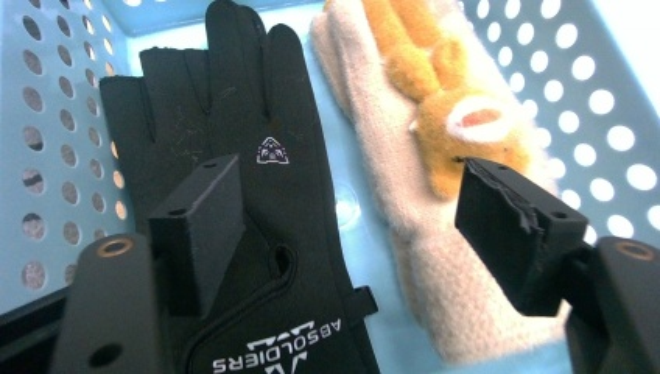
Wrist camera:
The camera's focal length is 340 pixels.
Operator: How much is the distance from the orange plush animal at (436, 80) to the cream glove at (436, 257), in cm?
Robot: 7.5 centimeters
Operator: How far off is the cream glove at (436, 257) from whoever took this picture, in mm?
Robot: 132 millimeters
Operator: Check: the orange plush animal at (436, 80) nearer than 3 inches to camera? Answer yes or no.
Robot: No
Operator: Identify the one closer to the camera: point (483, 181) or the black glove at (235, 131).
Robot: Point (483, 181)
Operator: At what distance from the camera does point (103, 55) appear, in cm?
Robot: 16.9 centimeters
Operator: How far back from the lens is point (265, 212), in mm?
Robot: 140 millimeters
